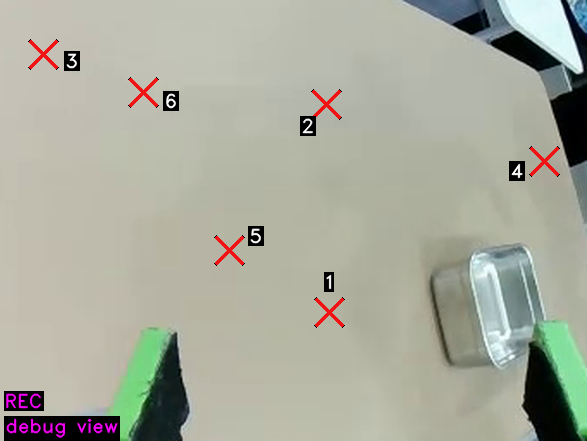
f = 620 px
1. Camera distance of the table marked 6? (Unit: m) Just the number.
0.430
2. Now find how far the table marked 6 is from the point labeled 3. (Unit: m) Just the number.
0.081
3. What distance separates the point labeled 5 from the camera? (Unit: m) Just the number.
0.458
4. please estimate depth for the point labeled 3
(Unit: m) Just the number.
0.374
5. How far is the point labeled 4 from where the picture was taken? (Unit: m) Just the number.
1.062
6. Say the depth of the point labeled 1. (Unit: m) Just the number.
0.522
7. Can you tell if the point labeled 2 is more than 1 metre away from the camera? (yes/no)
no
